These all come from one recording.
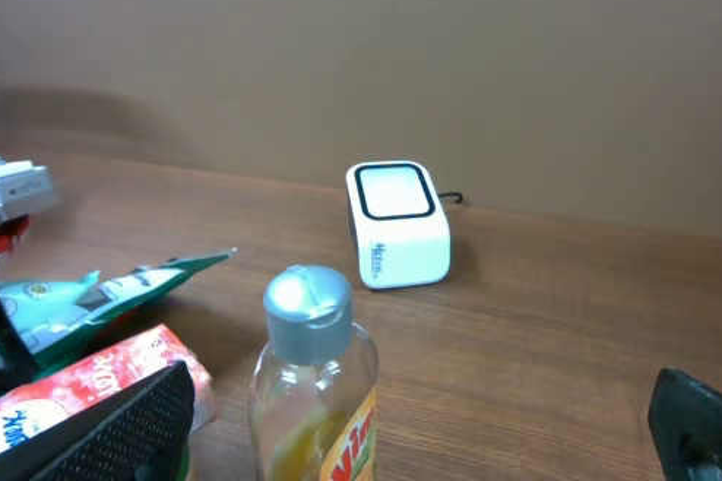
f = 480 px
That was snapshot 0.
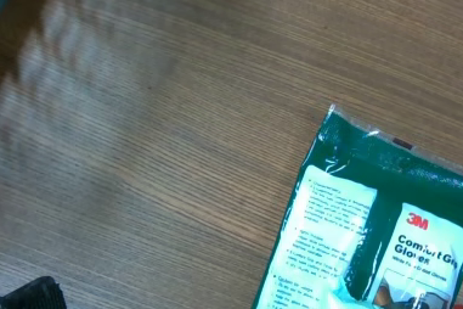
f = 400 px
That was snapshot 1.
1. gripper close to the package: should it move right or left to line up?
right
